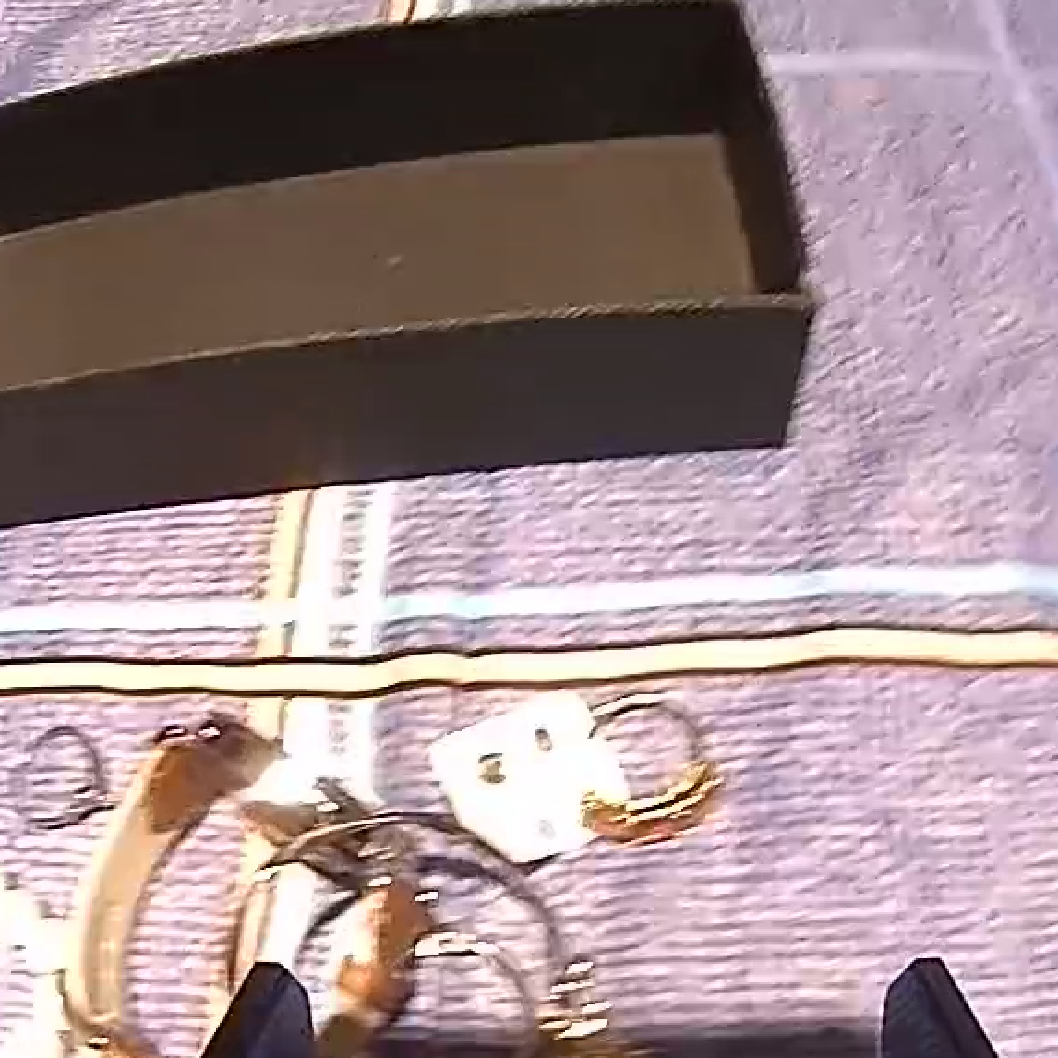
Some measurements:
**Question:** Is it the white earring card located at 532,776 or the open black box located at 338,268 that's closer to the camera?
**Answer:** white earring card

**Question:** To grasp the white earring card located at 532,776, what opening width is needed? Report lengths in centimeters. Number only.
**Answer:** 2.9

